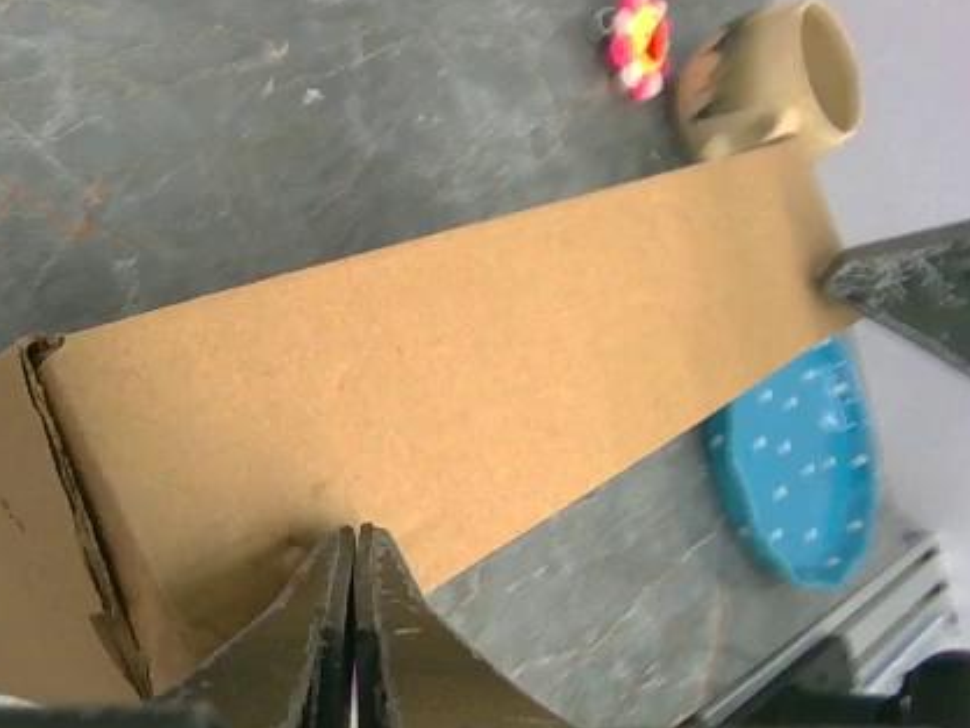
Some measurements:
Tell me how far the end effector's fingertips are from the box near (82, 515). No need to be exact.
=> 4cm
